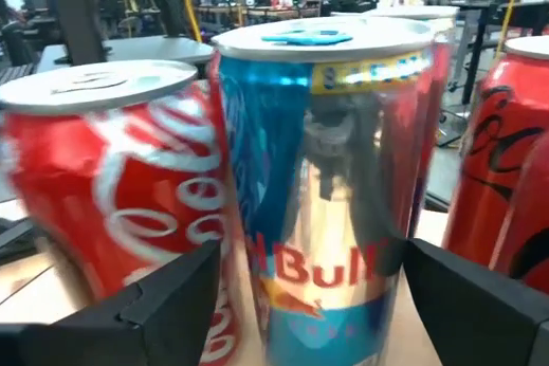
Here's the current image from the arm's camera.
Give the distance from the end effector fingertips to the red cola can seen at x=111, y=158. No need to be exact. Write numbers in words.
seven centimetres
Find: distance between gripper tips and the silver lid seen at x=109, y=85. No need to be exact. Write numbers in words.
eight centimetres
